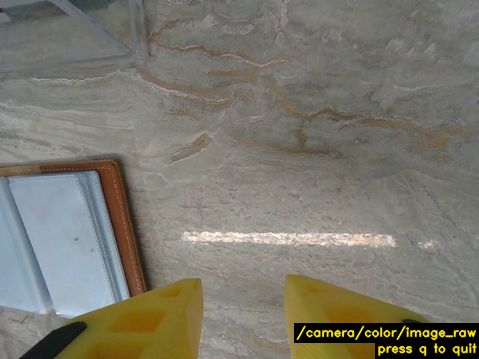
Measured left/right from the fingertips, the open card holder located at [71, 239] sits 10.0 cm to the left.
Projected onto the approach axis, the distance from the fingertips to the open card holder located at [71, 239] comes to 7.0 cm.
